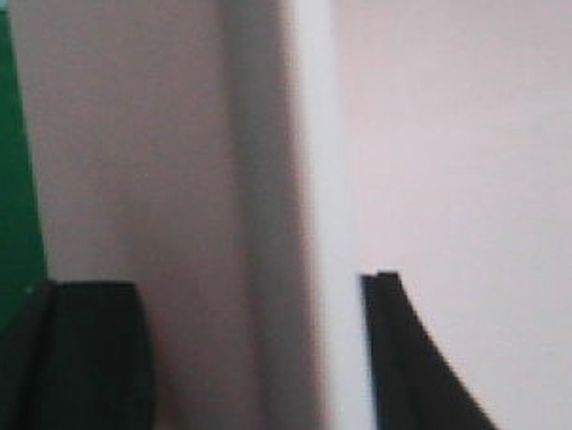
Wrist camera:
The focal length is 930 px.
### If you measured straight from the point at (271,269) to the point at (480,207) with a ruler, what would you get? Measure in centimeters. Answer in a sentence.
The point at (480,207) lies at a distance from the point at (271,269) of about 15 cm.

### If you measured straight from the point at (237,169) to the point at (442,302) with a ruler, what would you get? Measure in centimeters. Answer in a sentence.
The point at (442,302) lies at a distance from the point at (237,169) of about 14 cm.

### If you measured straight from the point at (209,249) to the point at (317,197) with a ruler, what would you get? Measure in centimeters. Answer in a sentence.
The point at (317,197) lies at a distance from the point at (209,249) of about 2 cm.

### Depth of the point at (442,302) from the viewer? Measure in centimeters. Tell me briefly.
The point at (442,302) is at a depth of 22 cm.

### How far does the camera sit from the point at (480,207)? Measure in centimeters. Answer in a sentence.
The picture puts the point at (480,207) at a depth of 23 cm.

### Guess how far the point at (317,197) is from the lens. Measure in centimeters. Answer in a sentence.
The distance from the camera to the point at (317,197) is 8 cm.

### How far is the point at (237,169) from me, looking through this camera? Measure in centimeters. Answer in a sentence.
In this image, the depth of the point at (237,169) is roughly 9 cm.

